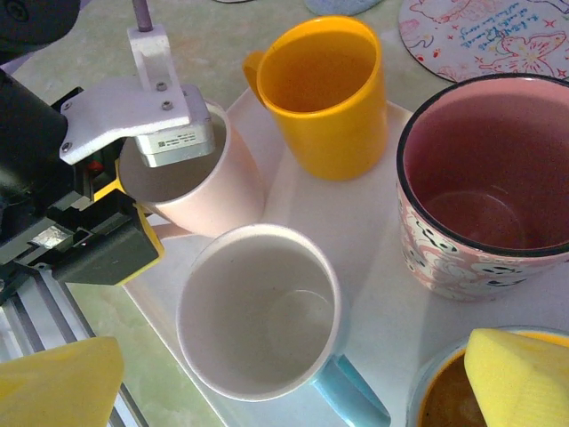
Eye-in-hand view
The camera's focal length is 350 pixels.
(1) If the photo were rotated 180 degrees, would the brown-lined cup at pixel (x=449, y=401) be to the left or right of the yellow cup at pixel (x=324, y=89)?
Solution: left
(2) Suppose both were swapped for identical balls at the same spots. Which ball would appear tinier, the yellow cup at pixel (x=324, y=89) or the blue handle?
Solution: the yellow cup
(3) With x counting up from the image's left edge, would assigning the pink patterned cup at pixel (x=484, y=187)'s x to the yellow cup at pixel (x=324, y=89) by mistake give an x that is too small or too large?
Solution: too large
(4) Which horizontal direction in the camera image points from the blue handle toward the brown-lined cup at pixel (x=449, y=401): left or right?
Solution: right
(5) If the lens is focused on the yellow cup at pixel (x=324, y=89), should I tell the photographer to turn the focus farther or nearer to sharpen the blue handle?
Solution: nearer
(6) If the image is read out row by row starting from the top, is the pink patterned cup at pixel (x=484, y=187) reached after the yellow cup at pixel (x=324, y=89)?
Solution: yes
